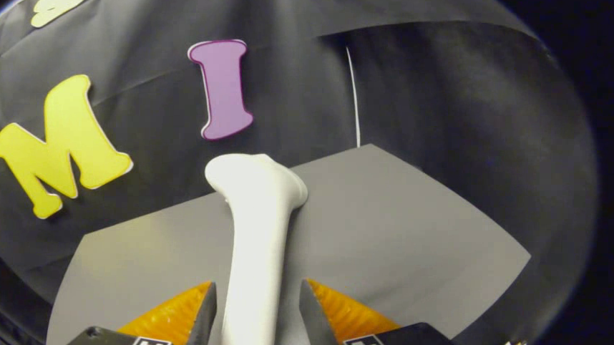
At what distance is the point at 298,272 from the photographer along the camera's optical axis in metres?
0.171

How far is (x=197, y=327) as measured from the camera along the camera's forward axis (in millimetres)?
74

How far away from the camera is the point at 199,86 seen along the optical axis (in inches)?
18.54

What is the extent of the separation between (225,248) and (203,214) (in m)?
0.081

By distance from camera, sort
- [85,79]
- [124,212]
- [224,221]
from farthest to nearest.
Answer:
[124,212] → [85,79] → [224,221]

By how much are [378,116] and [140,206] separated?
0.666m

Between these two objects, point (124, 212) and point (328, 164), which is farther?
point (124, 212)

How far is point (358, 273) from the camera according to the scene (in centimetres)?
16.4

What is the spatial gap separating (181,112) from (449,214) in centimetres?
55.9

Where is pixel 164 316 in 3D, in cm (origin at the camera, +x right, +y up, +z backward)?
(-6.6, -8.1, -7.5)

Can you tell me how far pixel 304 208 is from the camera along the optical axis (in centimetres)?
25.0

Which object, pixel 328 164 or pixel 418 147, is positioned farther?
pixel 418 147

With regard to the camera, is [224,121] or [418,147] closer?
[418,147]

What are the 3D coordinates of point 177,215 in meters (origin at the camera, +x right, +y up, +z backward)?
(-0.168, -0.064, -0.264)

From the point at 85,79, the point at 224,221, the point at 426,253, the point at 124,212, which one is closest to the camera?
the point at 426,253

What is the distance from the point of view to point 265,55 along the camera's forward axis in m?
0.510

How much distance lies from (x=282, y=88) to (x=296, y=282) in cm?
53.3

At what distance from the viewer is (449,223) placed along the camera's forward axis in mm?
198

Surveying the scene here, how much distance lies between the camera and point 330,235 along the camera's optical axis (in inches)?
8.19

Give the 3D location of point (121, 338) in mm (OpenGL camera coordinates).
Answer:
(-67, -74, -41)

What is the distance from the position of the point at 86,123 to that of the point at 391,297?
24.21 inches

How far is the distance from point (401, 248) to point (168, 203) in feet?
1.863

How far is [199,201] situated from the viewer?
0.950ft
